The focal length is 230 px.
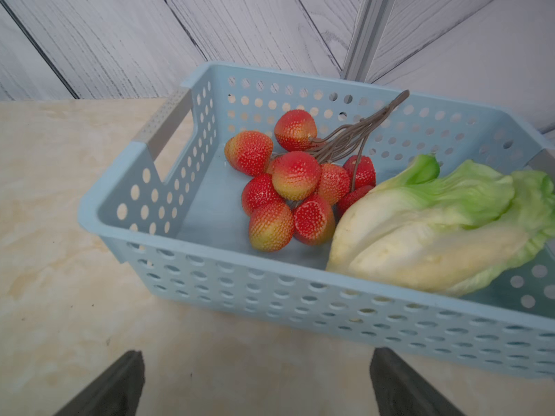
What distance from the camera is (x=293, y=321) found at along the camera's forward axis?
14.3 cm

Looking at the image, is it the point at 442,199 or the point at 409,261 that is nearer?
the point at 409,261

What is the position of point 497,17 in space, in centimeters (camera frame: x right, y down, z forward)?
(23.2, -18.9, 28.8)

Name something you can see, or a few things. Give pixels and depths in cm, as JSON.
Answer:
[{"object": "light-blue basket", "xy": [283, 299], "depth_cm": 11.8}, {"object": "pale lettuce", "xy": [436, 231], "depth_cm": 14.6}]

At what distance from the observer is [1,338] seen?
121 mm

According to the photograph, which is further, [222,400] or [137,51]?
[137,51]

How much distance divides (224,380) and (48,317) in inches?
4.74

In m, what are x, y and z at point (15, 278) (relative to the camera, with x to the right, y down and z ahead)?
(-0.185, 0.046, 0.143)

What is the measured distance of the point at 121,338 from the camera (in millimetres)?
132

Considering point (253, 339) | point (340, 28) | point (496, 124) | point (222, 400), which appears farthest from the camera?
point (340, 28)

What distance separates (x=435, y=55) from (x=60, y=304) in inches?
19.36

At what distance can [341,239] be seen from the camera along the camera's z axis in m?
0.152

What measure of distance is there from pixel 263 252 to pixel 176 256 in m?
0.092

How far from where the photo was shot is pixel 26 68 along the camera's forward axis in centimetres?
27.2

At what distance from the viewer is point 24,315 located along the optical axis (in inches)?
5.14

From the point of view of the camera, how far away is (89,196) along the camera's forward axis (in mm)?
97

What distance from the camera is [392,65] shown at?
38.8cm

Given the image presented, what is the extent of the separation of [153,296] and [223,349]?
0.196 feet
